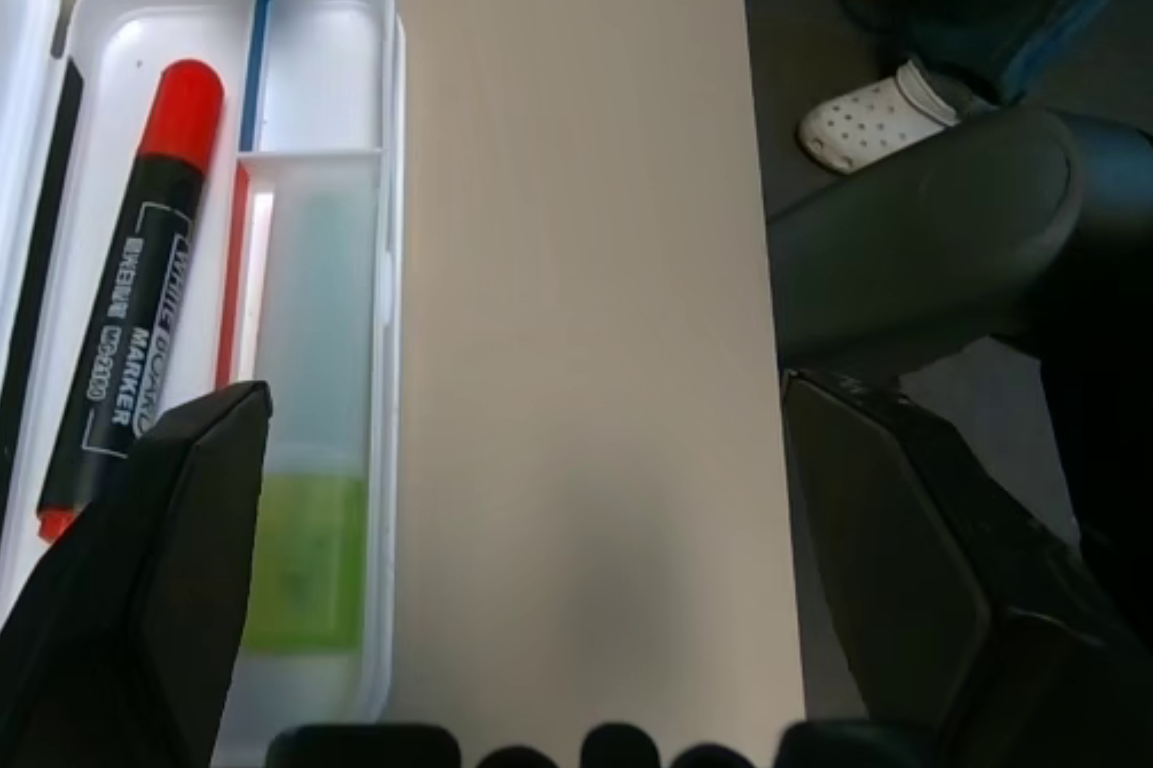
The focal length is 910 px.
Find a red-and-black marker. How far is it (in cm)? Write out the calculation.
Pixel: (145, 273)
Endpoints: (96, 293), (176, 316)
Apparent span = √((176 - 96)² + (316 - 293)²) = 83 px
Actual span ≈ 1.8 cm
Depth = focal length · actual span / apparent span = 910 · 1.8 / 83 = 19.7 cm
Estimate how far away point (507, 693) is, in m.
0.186
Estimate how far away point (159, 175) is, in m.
0.219
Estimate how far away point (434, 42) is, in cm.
25.2
